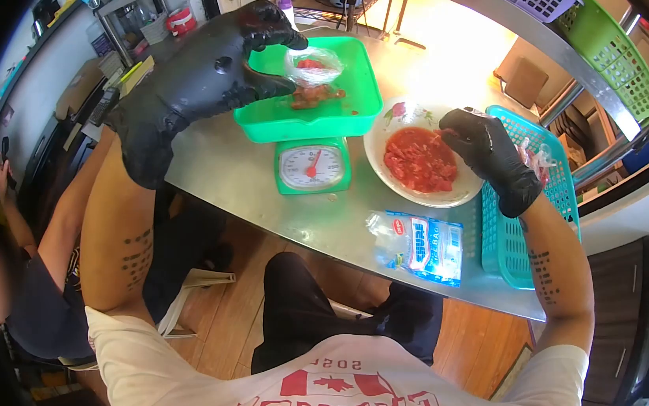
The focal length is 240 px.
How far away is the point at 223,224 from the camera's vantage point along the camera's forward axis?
3.643ft

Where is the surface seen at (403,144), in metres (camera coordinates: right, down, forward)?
(0.140, -0.105, 0.412)

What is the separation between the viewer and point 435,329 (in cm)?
50.2

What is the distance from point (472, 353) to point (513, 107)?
3.922 ft

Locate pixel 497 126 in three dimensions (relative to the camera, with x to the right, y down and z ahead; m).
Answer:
(0.213, -0.098, 0.234)

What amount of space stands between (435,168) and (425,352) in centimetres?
43.5

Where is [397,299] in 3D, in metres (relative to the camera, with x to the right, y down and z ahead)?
(0.195, 0.264, 0.603)

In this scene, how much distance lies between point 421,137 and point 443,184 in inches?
4.15

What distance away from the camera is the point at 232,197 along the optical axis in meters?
0.406

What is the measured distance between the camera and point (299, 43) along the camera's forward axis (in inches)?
7.47

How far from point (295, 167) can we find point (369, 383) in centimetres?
31.9

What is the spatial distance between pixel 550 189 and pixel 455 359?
1.026 meters

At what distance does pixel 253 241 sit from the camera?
119.0 cm

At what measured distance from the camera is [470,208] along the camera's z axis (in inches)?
16.72

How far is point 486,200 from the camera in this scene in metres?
0.372

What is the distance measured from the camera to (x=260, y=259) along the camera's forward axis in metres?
1.172

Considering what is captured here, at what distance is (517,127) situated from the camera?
0.387m
